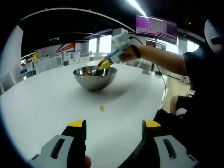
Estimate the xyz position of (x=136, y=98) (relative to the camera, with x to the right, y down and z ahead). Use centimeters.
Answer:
(9.2, 5.4, 28.9)

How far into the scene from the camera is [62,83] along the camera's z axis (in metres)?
0.381

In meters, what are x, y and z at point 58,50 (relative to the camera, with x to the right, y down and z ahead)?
(-5.492, -3.464, 5.181)

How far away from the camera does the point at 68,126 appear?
0.076 meters

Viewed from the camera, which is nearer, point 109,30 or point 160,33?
point 160,33

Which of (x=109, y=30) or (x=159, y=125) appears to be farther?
(x=109, y=30)

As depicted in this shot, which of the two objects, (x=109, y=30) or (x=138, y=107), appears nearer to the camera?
(x=138, y=107)

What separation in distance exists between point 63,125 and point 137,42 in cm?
524.2

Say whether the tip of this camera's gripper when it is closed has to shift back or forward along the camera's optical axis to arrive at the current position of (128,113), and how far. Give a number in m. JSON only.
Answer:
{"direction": "forward", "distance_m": 0.088}

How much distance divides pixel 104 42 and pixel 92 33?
1.235 m

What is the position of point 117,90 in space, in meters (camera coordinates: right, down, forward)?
(0.017, 0.025, 0.339)

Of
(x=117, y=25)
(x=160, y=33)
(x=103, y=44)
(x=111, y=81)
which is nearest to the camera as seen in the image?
(x=111, y=81)

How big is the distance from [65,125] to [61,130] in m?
0.022

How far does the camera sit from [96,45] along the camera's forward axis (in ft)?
18.122

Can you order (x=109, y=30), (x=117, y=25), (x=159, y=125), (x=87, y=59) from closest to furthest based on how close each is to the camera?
(x=159, y=125)
(x=87, y=59)
(x=117, y=25)
(x=109, y=30)

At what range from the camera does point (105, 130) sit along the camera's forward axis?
0.156 m

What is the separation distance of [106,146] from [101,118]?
8.3 cm

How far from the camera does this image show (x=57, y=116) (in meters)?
0.165

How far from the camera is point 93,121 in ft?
0.581

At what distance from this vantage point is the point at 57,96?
0.833ft

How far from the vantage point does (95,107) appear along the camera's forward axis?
230mm

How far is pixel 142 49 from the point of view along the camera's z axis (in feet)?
0.954

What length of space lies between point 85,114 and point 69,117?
0.053 m

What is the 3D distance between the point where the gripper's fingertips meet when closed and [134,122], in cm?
9.6

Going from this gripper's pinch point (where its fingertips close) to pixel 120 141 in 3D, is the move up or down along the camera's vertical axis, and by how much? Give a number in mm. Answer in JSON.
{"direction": "down", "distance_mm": 73}

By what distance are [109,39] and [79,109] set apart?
5.892m

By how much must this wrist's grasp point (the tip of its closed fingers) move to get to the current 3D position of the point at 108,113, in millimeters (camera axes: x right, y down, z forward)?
(-15, 34, 85)
